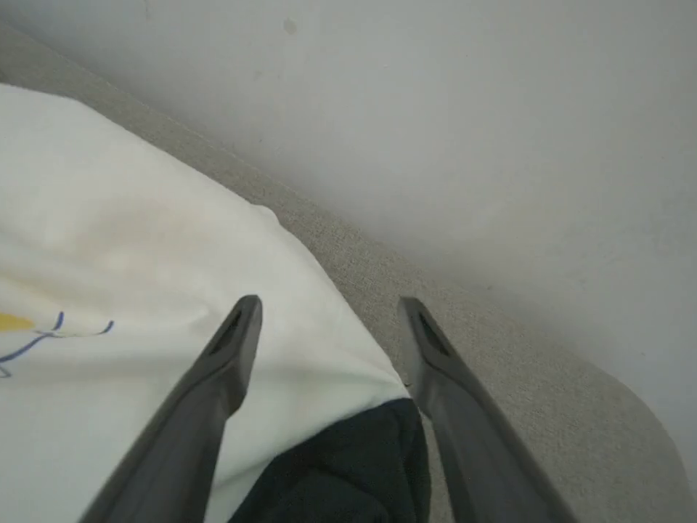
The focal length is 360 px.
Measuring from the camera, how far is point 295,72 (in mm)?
272

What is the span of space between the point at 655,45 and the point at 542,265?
18.9 cm

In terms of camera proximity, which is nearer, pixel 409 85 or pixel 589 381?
pixel 409 85

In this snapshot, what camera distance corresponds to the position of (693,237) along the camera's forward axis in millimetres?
266

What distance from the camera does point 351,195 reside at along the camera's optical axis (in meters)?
0.35

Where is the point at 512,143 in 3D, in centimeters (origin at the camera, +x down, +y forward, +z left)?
(-8.4, 25.9, -11.6)

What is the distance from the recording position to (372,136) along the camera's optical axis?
29.2 centimetres

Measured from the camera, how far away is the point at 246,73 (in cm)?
28.6

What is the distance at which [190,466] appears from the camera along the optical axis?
6.1cm

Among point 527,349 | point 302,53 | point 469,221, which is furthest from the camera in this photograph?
point 469,221

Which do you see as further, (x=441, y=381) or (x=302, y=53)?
(x=302, y=53)

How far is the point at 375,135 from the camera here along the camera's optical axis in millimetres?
290

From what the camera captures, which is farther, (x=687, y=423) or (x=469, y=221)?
(x=687, y=423)

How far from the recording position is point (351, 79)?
26.1cm

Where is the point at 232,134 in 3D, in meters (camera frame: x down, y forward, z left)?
(-0.123, 0.339, 0.112)

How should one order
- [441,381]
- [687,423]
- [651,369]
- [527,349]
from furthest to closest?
1. [687,423]
2. [651,369]
3. [527,349]
4. [441,381]

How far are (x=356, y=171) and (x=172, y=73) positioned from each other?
18.7cm

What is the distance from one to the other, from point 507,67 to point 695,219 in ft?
0.57

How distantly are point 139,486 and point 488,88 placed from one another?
0.27 metres

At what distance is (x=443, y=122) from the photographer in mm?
264

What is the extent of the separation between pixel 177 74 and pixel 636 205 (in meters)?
0.38

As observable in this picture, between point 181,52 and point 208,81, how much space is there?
2.9 cm

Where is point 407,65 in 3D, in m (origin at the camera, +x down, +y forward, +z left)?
(-0.132, 0.241, -0.039)
